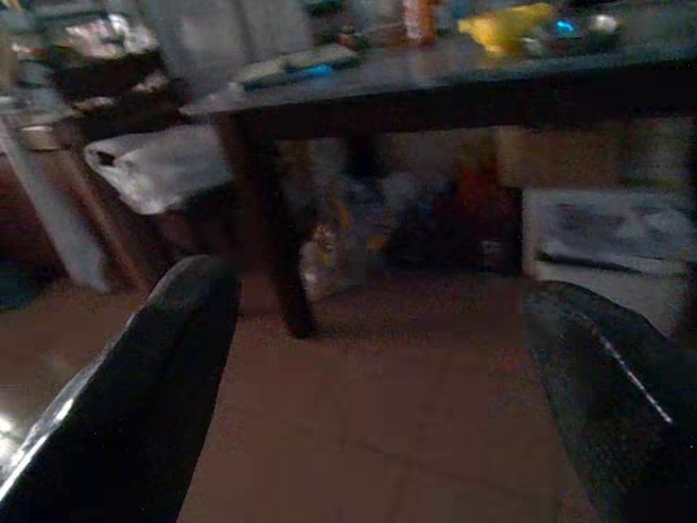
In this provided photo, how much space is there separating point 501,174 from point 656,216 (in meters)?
0.372

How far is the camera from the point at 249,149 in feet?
3.149

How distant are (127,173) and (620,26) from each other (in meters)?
1.158

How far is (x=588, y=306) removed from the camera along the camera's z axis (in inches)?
3.14

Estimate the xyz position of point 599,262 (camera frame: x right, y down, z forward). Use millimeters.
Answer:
(540, 4, 966)

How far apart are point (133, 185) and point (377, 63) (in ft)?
2.442

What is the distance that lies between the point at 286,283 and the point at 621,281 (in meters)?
0.784

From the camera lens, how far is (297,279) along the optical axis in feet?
3.886

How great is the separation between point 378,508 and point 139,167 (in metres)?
1.011

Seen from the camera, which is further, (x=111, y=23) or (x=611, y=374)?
(x=111, y=23)

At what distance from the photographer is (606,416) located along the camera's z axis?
7.0 cm

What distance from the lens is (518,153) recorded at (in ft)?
3.779

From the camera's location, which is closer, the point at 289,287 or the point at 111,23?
the point at 289,287

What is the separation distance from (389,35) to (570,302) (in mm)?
1174

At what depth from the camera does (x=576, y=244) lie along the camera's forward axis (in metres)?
0.996

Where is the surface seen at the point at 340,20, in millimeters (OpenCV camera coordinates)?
(-31, -674, 1249)

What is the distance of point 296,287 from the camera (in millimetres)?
1185

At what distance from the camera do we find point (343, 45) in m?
1.177

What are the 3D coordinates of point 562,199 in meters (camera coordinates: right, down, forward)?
(0.537, -0.153, 1.132)

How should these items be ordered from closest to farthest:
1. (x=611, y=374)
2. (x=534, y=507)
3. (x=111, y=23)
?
(x=611, y=374) → (x=534, y=507) → (x=111, y=23)

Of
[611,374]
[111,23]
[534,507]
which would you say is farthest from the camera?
[111,23]

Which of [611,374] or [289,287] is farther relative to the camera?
[289,287]

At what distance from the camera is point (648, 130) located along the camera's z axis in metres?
1.026
